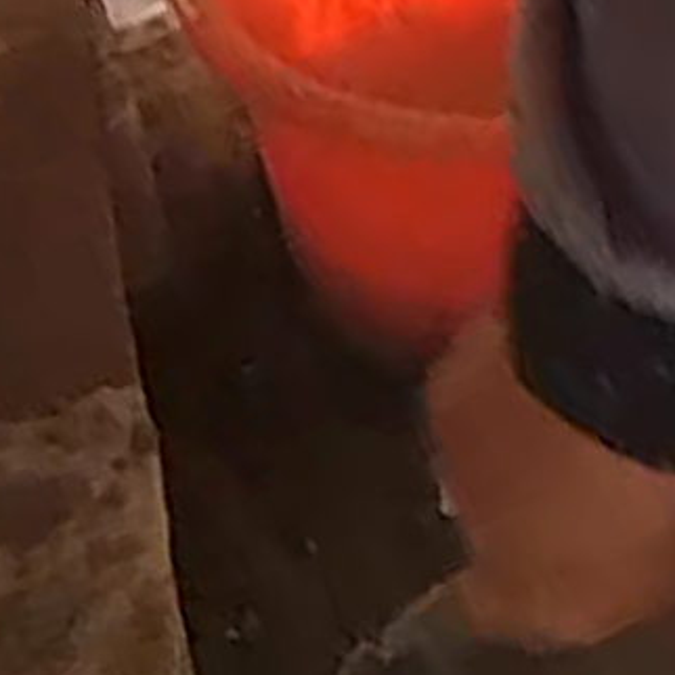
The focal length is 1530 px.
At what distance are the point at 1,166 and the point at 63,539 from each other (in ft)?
0.61

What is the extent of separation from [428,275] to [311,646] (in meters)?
0.16

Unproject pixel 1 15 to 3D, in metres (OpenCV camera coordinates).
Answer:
(-0.149, -0.142, 0.686)

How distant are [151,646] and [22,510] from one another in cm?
7.2

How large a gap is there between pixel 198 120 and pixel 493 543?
17.99 inches

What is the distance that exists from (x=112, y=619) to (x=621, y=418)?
223 mm

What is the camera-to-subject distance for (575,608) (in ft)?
1.27

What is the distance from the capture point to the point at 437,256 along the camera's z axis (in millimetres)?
618

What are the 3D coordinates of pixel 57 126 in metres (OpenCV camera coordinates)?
(-0.117, -0.088, 0.648)

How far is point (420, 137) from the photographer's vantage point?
579 millimetres

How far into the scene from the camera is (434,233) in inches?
24.02

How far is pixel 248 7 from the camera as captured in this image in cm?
74.7

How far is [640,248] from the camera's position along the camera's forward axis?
0.30 m

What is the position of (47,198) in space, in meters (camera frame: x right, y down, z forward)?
(-0.118, -0.056, 0.627)

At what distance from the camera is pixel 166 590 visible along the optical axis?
0.50 m

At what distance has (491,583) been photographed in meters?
0.40

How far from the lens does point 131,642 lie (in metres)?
0.49
